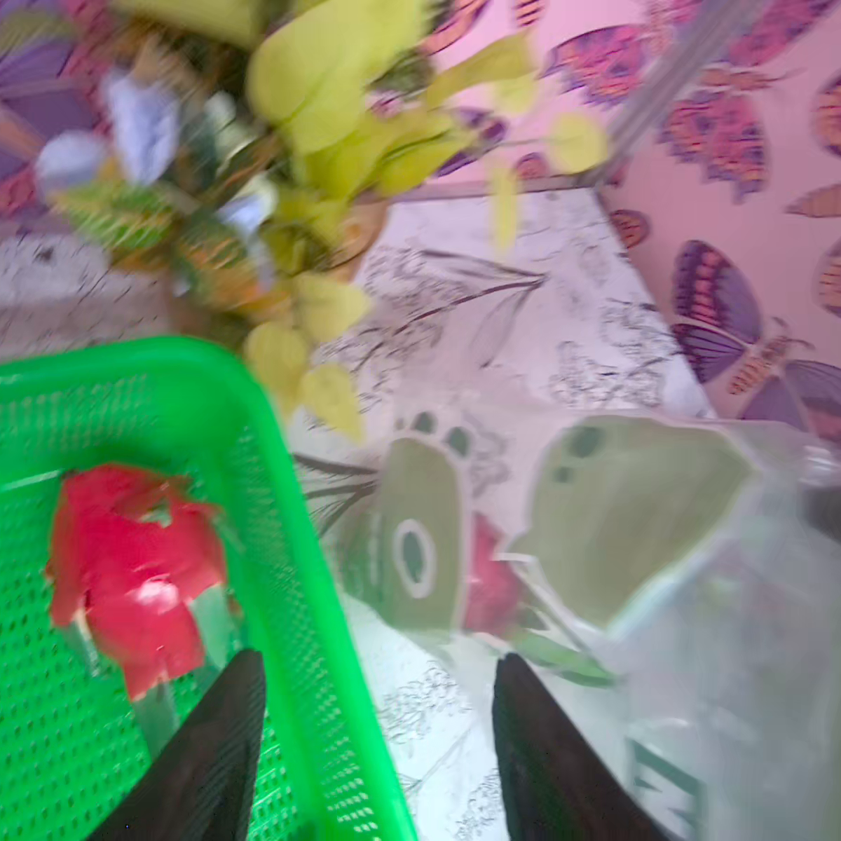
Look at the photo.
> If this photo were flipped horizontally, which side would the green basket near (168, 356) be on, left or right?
right
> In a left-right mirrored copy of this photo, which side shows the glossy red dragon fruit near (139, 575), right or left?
right
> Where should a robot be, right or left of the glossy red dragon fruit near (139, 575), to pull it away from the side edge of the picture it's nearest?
right
